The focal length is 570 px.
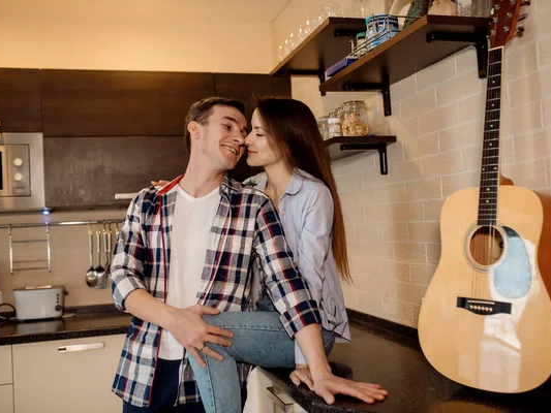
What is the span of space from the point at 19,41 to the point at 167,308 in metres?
2.53

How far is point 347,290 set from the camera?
109 inches

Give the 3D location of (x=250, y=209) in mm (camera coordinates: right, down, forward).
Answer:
(-76, 8, 1754)

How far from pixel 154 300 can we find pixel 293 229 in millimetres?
501

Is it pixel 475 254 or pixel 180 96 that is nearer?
pixel 475 254

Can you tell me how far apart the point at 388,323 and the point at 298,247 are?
782mm

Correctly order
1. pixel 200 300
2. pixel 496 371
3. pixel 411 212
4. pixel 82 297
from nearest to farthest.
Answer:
pixel 496 371 → pixel 200 300 → pixel 411 212 → pixel 82 297

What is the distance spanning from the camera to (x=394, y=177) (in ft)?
7.42

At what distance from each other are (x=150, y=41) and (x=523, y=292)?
9.47 feet

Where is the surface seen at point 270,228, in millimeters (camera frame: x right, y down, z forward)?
(-16, 67, 1727)

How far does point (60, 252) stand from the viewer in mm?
3398

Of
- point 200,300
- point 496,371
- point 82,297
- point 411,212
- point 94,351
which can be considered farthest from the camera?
point 82,297

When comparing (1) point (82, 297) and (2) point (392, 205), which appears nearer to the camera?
(2) point (392, 205)

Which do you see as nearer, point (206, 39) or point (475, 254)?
point (475, 254)

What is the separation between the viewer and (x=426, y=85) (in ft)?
6.63

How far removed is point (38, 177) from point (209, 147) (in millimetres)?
1570

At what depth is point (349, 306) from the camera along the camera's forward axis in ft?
8.99

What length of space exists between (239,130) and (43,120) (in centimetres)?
160

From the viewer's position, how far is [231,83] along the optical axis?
329 centimetres

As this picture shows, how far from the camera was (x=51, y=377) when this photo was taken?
8.95 ft

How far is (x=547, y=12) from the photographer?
4.77ft

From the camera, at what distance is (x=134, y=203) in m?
1.78

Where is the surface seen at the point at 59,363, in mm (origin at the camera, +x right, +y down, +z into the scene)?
(-1034, 754, 2745)
